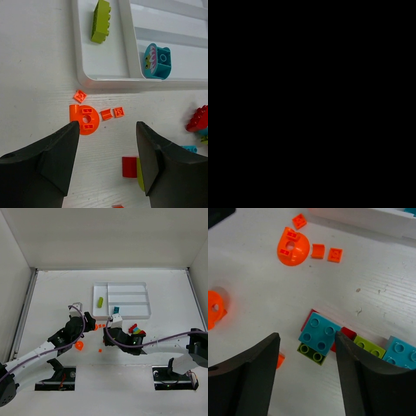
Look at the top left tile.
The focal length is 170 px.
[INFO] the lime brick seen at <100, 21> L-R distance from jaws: left: 1.9 cm
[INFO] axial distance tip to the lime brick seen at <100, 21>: 19.8 cm
